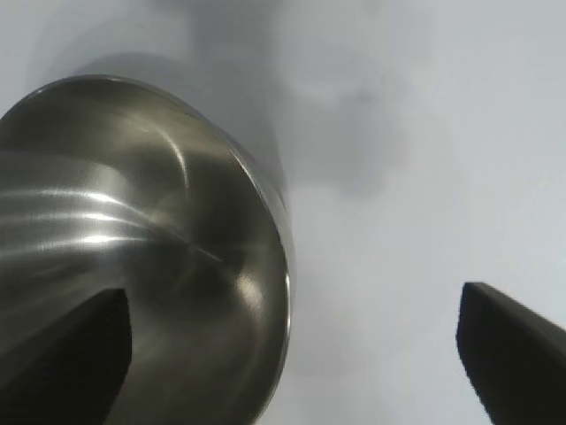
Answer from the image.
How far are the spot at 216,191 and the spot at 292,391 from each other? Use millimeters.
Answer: Around 139 mm, point to point.
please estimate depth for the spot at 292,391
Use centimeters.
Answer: I'd estimate 29.6 cm.
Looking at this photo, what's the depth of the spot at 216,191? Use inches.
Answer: Estimated at 11.5 in.
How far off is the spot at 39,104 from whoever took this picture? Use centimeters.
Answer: 22.2 cm.
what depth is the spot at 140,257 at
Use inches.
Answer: Maybe 12.2 in.
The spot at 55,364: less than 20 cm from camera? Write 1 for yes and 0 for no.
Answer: 1
